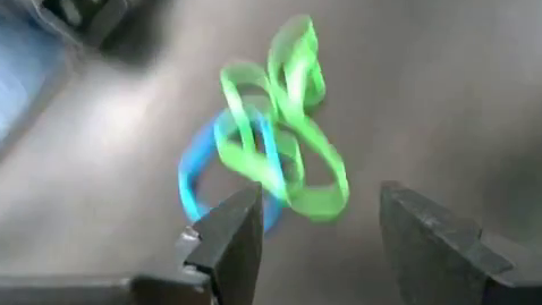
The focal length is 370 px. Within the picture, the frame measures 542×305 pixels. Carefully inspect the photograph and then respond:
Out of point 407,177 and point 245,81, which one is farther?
point 245,81

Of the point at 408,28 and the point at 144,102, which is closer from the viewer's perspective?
the point at 408,28

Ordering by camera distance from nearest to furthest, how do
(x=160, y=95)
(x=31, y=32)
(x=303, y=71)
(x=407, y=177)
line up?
(x=407, y=177) → (x=303, y=71) → (x=160, y=95) → (x=31, y=32)

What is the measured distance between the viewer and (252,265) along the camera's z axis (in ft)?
0.297

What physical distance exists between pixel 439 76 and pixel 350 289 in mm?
112

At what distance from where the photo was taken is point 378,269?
0.166 meters

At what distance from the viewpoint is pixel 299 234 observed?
0.586 feet

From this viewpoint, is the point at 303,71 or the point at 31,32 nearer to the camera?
the point at 303,71

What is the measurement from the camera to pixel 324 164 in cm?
18.4

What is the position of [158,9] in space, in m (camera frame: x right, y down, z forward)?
(-0.073, -0.093, 0.239)

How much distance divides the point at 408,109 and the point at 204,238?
14.0 cm

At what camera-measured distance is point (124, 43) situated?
0.782 ft

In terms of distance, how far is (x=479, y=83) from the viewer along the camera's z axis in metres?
0.175

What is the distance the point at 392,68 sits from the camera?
0.188m

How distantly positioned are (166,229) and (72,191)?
0.067 metres

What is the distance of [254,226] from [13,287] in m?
0.059

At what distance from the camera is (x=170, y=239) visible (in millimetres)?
195

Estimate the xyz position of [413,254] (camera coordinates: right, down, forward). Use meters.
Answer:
(0.032, 0.023, 0.082)

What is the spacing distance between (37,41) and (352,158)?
229mm

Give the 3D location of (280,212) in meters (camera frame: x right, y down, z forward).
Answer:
(0.005, 0.030, 0.184)

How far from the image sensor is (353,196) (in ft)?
0.579

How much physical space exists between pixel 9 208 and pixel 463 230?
0.250 meters

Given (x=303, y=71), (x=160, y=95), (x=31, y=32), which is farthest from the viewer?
(x=31, y=32)
